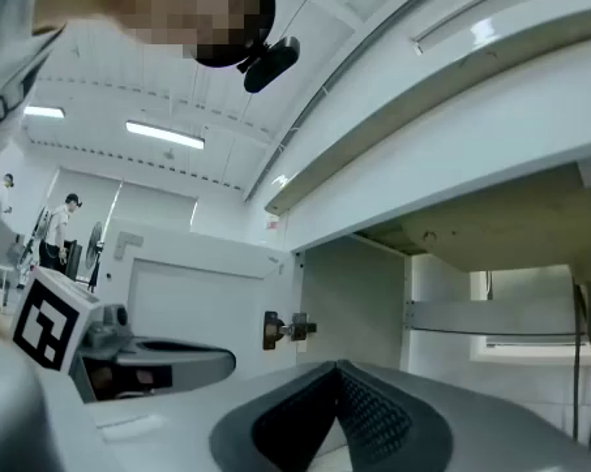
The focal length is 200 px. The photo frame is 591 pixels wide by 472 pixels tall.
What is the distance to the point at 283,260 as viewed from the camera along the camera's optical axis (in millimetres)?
325

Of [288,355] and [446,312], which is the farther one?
[446,312]

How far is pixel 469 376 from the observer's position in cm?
30.3

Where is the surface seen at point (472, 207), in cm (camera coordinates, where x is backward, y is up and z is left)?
(-14.3, 3.3, -16.6)

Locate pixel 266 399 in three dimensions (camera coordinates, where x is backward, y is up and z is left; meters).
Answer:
(-0.059, -0.059, 0.013)

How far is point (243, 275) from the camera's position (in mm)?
298

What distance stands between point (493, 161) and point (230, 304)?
1.092 feet

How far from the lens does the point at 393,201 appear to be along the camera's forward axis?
0.160 m

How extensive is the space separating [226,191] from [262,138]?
1976mm

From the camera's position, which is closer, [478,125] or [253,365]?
[478,125]

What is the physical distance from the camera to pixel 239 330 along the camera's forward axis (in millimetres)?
276

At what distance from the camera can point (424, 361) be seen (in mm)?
424

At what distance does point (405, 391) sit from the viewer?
5.4cm

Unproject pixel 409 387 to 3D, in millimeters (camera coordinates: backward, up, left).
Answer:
(-56, -61, -43)

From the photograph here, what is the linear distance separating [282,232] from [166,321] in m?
0.239

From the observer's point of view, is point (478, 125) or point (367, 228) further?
point (367, 228)

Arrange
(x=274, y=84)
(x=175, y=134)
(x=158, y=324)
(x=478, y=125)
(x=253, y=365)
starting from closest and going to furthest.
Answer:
(x=478, y=125) < (x=158, y=324) < (x=253, y=365) < (x=274, y=84) < (x=175, y=134)

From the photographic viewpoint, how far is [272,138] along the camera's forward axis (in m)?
2.826

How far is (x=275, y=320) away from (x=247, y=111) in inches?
113.97

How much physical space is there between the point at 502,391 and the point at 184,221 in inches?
188.12

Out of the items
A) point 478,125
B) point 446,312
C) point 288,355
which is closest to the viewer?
point 478,125

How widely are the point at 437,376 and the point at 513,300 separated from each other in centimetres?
30.3

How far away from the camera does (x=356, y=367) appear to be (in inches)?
3.39
